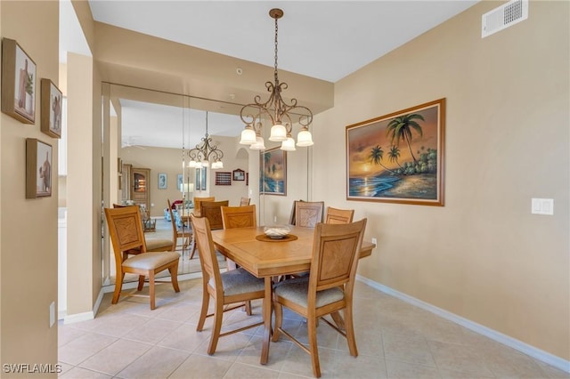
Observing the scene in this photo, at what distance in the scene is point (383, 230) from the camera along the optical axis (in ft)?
10.6

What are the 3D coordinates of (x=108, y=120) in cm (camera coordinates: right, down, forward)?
(-209, -82, 310)

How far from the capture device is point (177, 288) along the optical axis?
3121 mm

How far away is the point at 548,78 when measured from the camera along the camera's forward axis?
6.29ft

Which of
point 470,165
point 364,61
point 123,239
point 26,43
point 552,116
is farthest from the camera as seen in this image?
point 364,61

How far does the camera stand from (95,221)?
263 cm

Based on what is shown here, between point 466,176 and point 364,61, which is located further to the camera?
point 364,61

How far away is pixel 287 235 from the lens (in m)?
2.52

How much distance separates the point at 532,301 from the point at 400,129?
1918 mm

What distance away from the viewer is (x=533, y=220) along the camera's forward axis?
1.98 meters

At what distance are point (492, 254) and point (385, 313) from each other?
3.66ft

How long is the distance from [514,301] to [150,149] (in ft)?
14.5

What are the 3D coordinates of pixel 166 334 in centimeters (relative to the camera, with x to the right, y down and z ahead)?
(-101, 123, 223)

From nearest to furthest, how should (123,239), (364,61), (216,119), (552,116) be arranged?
(552,116) → (123,239) → (364,61) → (216,119)

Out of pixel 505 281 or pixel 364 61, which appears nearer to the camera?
pixel 505 281

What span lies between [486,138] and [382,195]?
3.99 ft

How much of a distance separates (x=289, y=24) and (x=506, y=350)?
3.42m

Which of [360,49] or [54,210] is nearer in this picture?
[54,210]

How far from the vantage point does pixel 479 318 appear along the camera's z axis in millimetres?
2309

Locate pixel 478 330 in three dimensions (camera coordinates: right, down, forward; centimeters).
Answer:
(170, 124, 230)

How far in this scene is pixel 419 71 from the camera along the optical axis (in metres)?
2.81

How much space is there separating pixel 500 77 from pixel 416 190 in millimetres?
1203

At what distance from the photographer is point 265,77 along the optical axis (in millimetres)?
3490
